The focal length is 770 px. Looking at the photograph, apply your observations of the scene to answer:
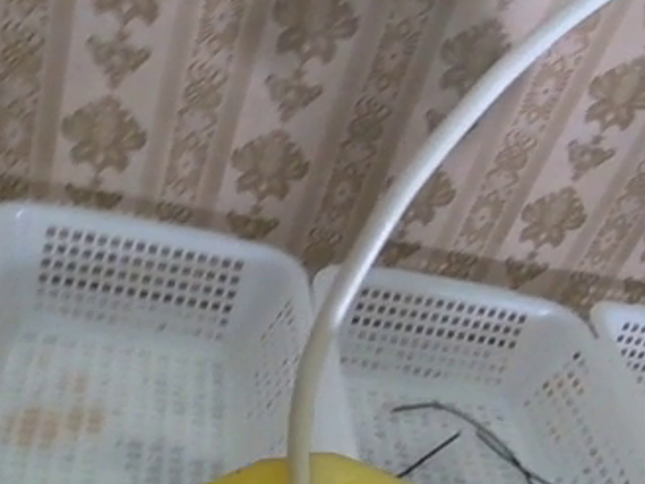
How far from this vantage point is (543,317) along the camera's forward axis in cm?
71.2

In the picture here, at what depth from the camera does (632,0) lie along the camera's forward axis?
0.616m

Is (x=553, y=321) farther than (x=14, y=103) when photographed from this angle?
Yes

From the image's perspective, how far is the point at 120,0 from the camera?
1.818 feet

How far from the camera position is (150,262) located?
0.635 m

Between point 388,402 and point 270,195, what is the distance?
8.37 inches

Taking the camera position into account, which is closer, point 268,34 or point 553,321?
point 268,34

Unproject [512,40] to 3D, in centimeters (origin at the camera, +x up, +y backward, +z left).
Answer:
(16.4, -62.3, -15.4)

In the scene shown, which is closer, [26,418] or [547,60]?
[26,418]

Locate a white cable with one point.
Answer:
[429,166]

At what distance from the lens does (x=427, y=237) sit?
735 millimetres

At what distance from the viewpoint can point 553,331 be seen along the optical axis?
0.711 m

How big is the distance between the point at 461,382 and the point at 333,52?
33.5 cm

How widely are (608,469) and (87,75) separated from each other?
0.516m

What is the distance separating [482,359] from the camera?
73.0cm

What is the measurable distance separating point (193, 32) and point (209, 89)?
50mm

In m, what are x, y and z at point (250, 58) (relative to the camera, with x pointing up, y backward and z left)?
(0.145, -0.597, 0.057)

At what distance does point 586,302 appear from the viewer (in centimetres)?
82.1
